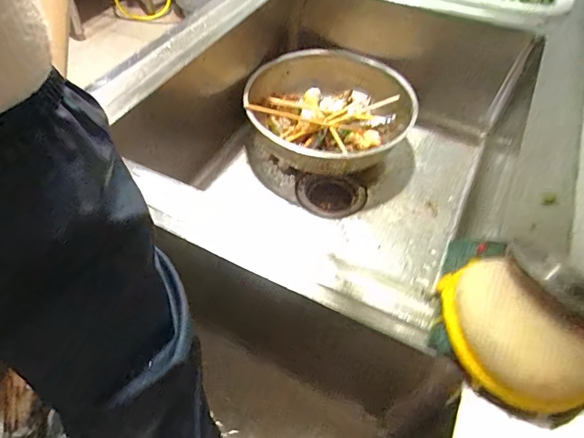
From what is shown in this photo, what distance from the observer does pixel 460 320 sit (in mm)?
282

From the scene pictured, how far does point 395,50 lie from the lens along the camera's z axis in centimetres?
85.4

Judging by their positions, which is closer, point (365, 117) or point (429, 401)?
point (429, 401)

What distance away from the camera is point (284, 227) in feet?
2.142

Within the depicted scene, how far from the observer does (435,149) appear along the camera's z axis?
2.291 ft

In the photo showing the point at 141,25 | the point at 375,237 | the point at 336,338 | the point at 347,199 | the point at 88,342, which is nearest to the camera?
the point at 88,342

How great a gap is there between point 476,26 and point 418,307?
0.545 meters

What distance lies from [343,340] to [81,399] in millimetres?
227

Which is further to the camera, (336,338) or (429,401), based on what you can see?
(336,338)

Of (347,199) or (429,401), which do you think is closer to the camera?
(429,401)

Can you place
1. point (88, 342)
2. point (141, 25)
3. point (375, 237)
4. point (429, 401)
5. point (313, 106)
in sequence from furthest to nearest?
point (141, 25) > point (313, 106) > point (375, 237) > point (429, 401) > point (88, 342)

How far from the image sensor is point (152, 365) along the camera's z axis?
0.219 metres

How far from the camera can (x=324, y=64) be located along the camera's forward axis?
2.412 feet

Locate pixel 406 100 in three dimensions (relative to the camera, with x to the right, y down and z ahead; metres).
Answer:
(0.192, -0.199, 0.700)

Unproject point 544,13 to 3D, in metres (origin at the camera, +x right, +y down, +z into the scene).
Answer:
(0.350, -0.286, 0.591)

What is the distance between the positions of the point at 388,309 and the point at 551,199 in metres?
0.203

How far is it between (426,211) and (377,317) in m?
0.350

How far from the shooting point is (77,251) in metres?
0.188

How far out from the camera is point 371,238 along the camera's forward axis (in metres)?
0.590

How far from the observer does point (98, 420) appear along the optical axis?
0.741 ft

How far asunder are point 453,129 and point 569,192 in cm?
34.5

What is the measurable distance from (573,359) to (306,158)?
432 mm

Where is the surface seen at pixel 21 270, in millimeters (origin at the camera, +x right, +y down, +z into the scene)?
(-130, 24, 191)
